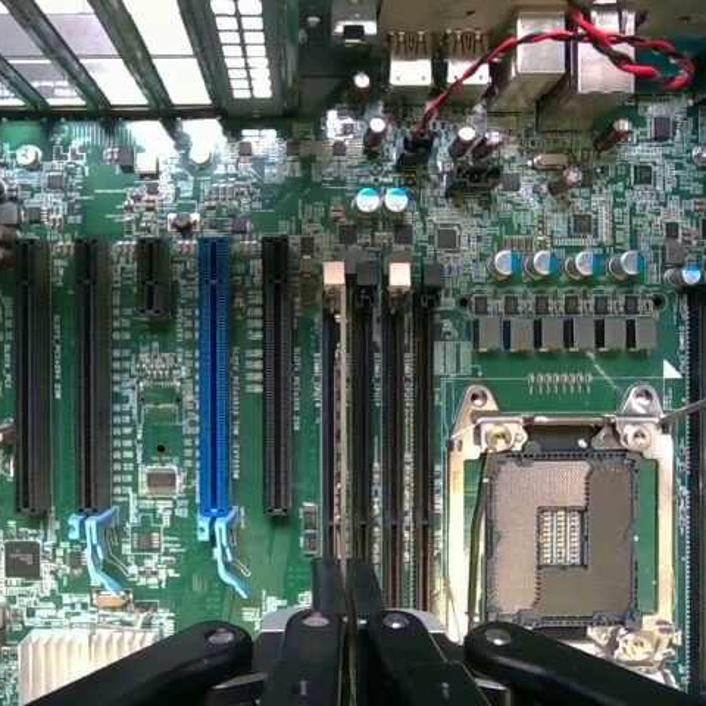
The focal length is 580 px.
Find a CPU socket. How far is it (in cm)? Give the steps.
Position in the image: (559, 537)
Endpoints: (558, 453), (558, 625)
Size in pixels = 625 - 453 = 172 px
Physical size ~ 5.8 cm
Distance from the camera = focal length * physical size / size in pixels = 580 * 5.8 / 172 = 19.6 cm
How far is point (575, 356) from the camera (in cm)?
19.5
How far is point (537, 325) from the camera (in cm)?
19.1
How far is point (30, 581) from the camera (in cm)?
19.6
